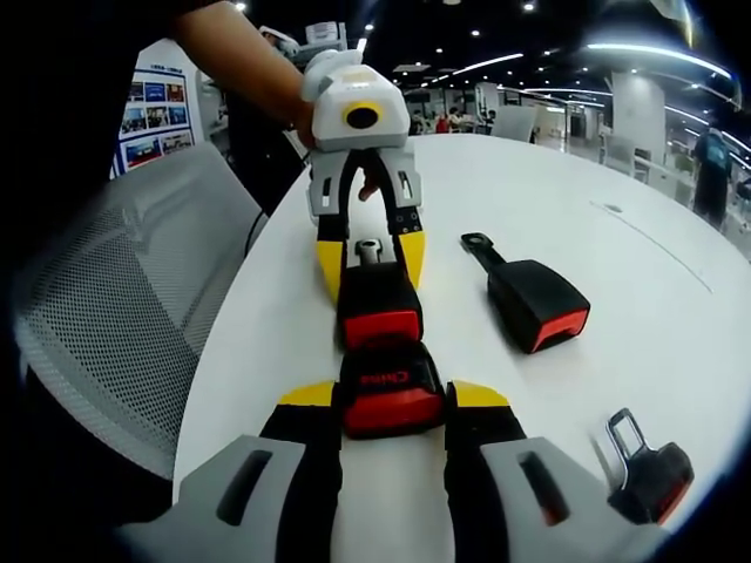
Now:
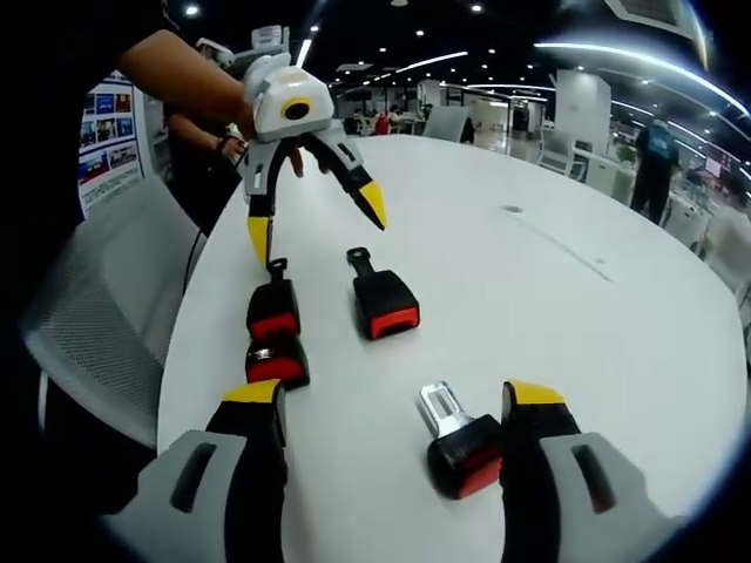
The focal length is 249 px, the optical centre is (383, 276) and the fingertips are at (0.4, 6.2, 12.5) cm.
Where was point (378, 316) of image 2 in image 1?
[548, 321]
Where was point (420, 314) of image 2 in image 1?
[585, 320]
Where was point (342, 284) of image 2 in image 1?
[464, 276]
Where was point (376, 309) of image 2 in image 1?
[545, 312]
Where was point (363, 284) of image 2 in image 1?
[508, 278]
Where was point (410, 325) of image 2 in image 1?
[569, 334]
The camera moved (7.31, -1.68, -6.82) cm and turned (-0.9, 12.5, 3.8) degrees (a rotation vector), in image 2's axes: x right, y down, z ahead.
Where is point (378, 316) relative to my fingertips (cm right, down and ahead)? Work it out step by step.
In image 1: (548, 321)
Lens distortion: too large to triangulate
Depth by eye ≈ 20.8 cm
Right of the camera = (x − centre x) × depth ÷ focal length = (378 − 383) × 20.8 ÷ 249 = -0.4 cm
Down from the camera = (y − centre y) × depth ÷ focal length = (316 − 276) × 20.8 ÷ 249 = 3.3 cm
From the fingertips = (right, down, depth) − fingertips = (-0.4, 3.3, 20.8) − (0.4, 6.2, 12.5) = (-0.8, -2.9, 8.3) cm
Between the fingers? no
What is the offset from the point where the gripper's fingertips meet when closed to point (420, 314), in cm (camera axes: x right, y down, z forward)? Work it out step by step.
In image 1: (585, 320)
Lens distortion: too large to triangulate
Depth by eye ≈ 24.4 cm
Right of the camera = (x − centre x) × depth ÷ focal length = (420 − 383) × 24.4 ÷ 249 = 3.6 cm
Down from the camera = (y − centre y) × depth ÷ focal length = (314 − 276) × 24.4 ÷ 249 = 3.7 cm
From the fingertips = (right, down, depth) − fingertips = (3.6, 3.7, 24.4) − (0.4, 6.2, 12.5) = (3.2, -2.5, 11.9) cm
Between the fingers? no
